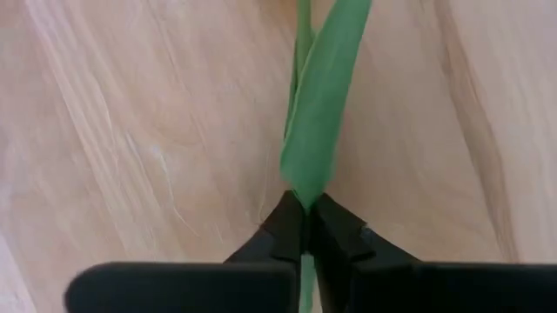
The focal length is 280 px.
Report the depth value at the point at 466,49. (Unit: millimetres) Around 81 mm.
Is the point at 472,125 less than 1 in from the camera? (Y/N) N
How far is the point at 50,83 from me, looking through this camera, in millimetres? The depth is 92 mm.
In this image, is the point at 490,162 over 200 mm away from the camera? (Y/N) N
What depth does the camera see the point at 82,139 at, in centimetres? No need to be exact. About 9 cm.
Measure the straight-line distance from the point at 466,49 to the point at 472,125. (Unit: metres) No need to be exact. ~0.02 m
